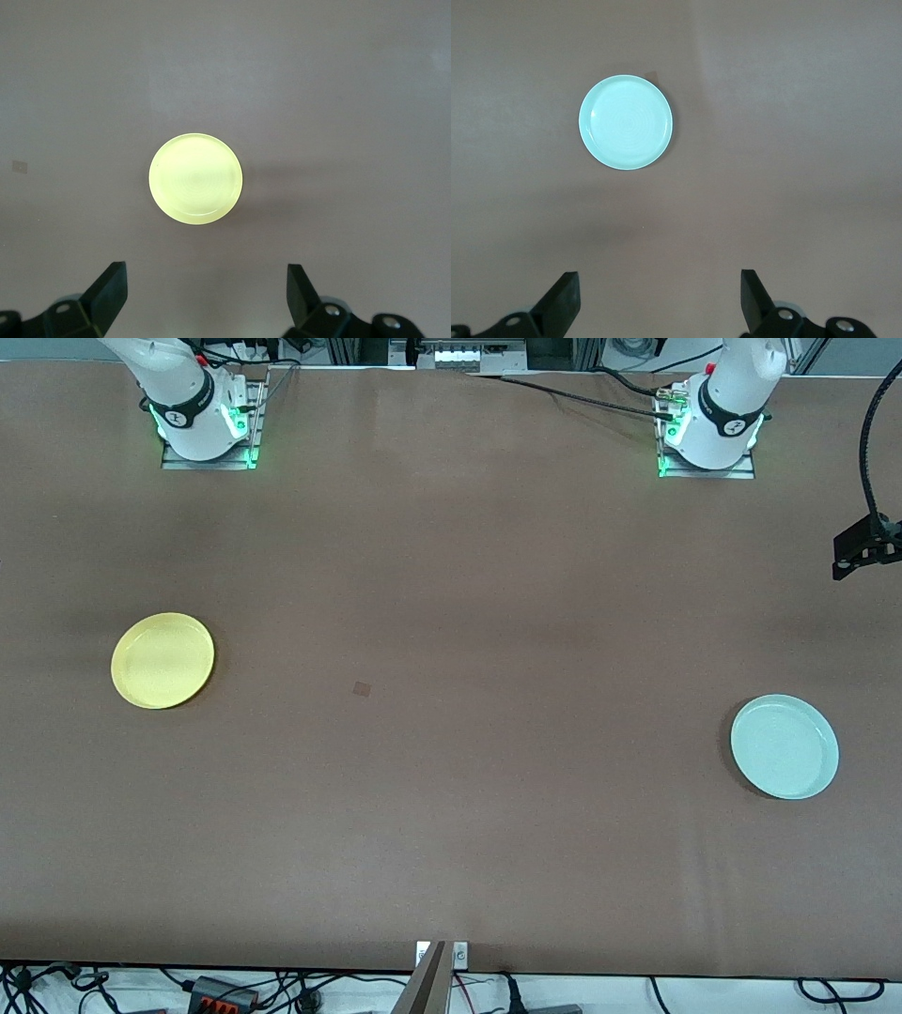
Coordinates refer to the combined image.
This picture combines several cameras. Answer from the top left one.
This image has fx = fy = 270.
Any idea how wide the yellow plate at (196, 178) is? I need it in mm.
189 mm
